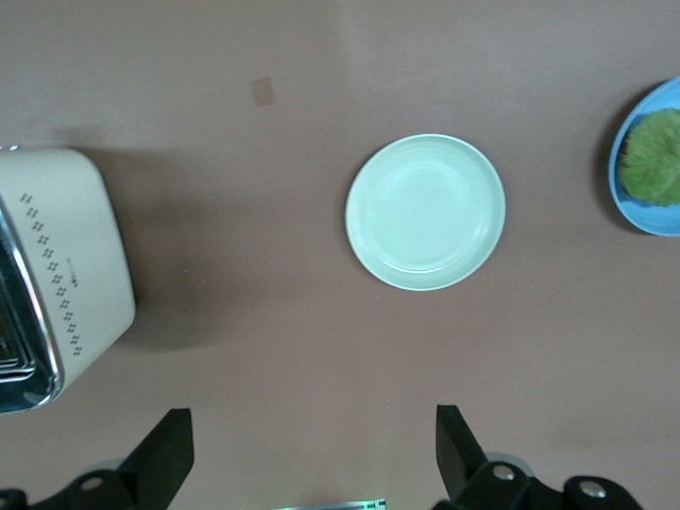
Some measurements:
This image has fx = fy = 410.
<question>How much distance separates the camera from the point at (506, 385)?</question>
<answer>620 mm or so.</answer>
<question>The point at (234, 298) is how far from the camera?</question>
<answer>I'd estimate 566 mm.</answer>
<question>How far from the camera would you say the point at (439, 218) is?</question>
<answer>533 mm, roughly.</answer>
<question>Tell me how far into the scene the point at (325, 359) sits, measured from the camera.</question>
<answer>Around 599 mm.</answer>
